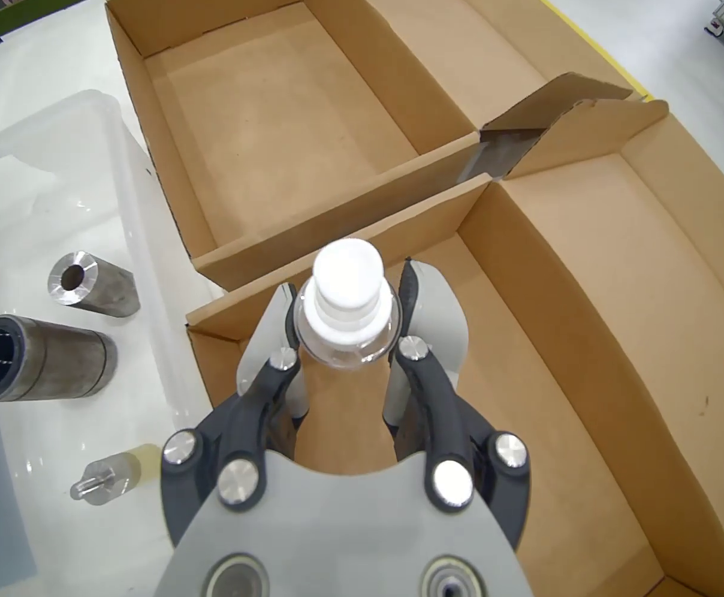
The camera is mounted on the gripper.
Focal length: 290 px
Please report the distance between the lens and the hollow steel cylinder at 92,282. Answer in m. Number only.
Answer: 0.178
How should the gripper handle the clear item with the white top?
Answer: Hold it gently but securely by its sides, and keep it upright while lowering it so that it doesn't slip or get crushed.
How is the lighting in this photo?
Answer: Bright and fairly even.
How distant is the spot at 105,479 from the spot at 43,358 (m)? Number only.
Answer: 0.080
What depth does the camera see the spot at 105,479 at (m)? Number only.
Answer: 0.155
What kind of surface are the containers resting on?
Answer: They are resting on a plain white surface.
